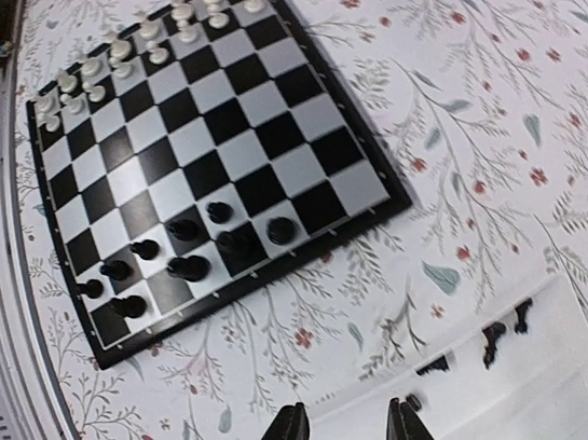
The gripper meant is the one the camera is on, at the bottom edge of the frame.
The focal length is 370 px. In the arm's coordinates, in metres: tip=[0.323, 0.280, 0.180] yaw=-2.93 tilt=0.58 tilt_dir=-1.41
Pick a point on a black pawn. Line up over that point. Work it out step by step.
Black pawn: at (117, 270)
Where the gripper would land: (337, 334)
Error right in the picture ≈ -0.166 m
Error up in the picture ≈ 0.047 m
Picture right, in the arm's axes = (cos(yaw), sin(yaw)) = (cos(-2.93), sin(-2.93)) = (-0.978, -0.210)
Picture up, in the arm's axes = (-sin(yaw), cos(yaw)) = (0.210, -0.978)
Move = error right × picture right + error up × picture up = -0.166 × (-0.978, -0.210) + 0.047 × (0.210, -0.978) = (0.172, -0.011) m
New position = tip + move = (0.323, 0.280) + (0.172, -0.011) = (0.495, 0.269) m
Length of the move = √(0.172² + (-0.011)²) = 0.172 m
Lined up before the move (within 0.02 m)? 0.172 ≥ 0.02, so no
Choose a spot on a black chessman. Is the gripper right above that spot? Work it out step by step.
Black chessman: at (131, 307)
Where the gripper would land: (337, 334)
Error right in the picture ≈ -0.151 m
Error up in the picture ≈ 0.019 m
Picture right, in the arm's axes = (cos(yaw), sin(yaw)) = (cos(-2.93), sin(-2.93)) = (-0.978, -0.210)
Picture up, in the arm's axes = (-sin(yaw), cos(yaw)) = (0.210, -0.978)
Move = error right × picture right + error up × picture up = -0.151 × (-0.978, -0.210) + 0.019 × (0.210, -0.978) = (0.152, 0.013) m
New position = tip + move = (0.323, 0.280) + (0.152, 0.013) = (0.475, 0.293) m
Length of the move = √(0.152² + 0.013²) = 0.153 m
Lined up (within 0.02 m)? 0.153 ≥ 0.02, so no
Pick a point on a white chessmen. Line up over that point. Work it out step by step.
White chessmen: at (158, 54)
Where the gripper would land: (337, 334)
Error right in the picture ≈ -0.151 m
Error up in the picture ≈ 0.231 m
Picture right, in the arm's axes = (cos(yaw), sin(yaw)) = (cos(-2.93), sin(-2.93)) = (-0.978, -0.210)
Picture up, in the arm's axes = (-sin(yaw), cos(yaw)) = (0.210, -0.978)
Move = error right × picture right + error up × picture up = -0.151 × (-0.978, -0.210) + 0.231 × (0.210, -0.978) = (0.196, -0.194) m
New position = tip + move = (0.323, 0.280) + (0.196, -0.194) = (0.519, 0.086) m
Length of the move = √(0.196² + (-0.194)²) = 0.276 m
Lined up before the move (within 0.02 m)? 0.276 ≥ 0.02, so no
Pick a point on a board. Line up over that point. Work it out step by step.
Board: at (244, 122)
Where the gripper would land: (337, 334)
Error right in the picture ≈ -0.068 m
Error up in the picture ≈ 0.160 m
Picture right, in the arm's axes = (cos(yaw), sin(yaw)) = (cos(-2.93), sin(-2.93)) = (-0.978, -0.210)
Picture up, in the arm's axes = (-sin(yaw), cos(yaw)) = (0.210, -0.978)
Move = error right × picture right + error up × picture up = -0.068 × (-0.978, -0.210) + 0.160 × (0.210, -0.978) = (0.100, -0.142) m
New position = tip + move = (0.323, 0.280) + (0.100, -0.142) = (0.423, 0.138) m
Length of the move = √(0.100² + (-0.142)²) = 0.174 m
Lined up before the move (within 0.02 m)? 0.174 ≥ 0.02, so no
